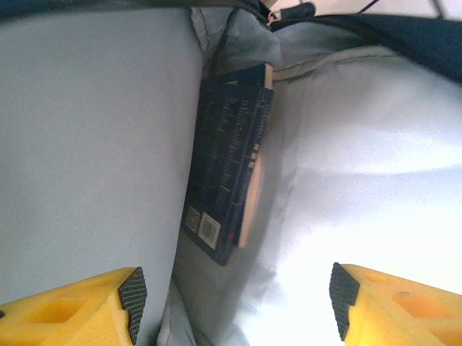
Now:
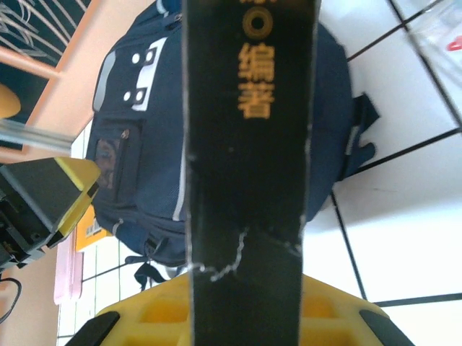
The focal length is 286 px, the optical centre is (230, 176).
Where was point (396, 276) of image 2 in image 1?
out of view
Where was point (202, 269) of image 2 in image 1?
moved
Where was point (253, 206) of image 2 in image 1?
moved
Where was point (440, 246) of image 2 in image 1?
out of view
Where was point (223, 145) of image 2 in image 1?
moved
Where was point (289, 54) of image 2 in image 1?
moved
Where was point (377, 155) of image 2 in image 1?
out of view
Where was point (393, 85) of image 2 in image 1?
out of view
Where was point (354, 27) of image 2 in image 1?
out of view
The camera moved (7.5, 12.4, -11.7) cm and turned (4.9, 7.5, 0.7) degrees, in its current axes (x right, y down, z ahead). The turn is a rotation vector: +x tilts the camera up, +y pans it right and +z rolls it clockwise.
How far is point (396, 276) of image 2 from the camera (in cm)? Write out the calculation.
Match in image 1: out of view, so can't triangulate
Estimated depth ≈ 20.0 cm
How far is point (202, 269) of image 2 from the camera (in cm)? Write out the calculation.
Match in image 1: it moved, so can't triangulate
Estimated depth ≈ 5.2 cm
